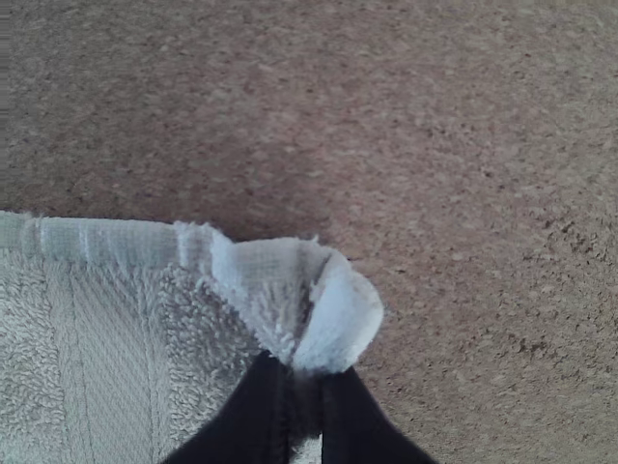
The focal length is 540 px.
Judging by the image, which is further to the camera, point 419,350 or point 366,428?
point 419,350

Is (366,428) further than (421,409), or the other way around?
(421,409)

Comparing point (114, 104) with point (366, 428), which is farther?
point (114, 104)

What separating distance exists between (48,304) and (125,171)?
0.034 meters

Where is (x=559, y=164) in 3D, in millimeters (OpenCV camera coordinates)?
(47, -15, 91)

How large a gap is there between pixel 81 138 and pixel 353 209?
5.5cm

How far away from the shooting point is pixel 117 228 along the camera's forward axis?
0.096 m

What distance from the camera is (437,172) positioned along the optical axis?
0.304ft

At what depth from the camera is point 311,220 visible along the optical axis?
96 mm

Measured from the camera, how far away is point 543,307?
0.322 ft

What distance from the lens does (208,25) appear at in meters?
0.088

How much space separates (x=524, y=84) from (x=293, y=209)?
0.050 meters

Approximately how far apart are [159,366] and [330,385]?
4.3 cm

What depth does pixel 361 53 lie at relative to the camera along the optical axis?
0.290 ft

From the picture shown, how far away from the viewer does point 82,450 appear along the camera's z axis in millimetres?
109

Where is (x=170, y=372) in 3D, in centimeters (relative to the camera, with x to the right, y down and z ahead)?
(-3.0, 2.6, 10.3)

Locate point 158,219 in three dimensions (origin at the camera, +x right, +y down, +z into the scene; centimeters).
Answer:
(-3.0, -0.4, 9.7)

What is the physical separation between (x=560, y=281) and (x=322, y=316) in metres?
0.049

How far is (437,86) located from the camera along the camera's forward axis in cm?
8.9

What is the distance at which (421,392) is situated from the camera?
10.3 cm

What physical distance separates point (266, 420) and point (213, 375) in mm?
40
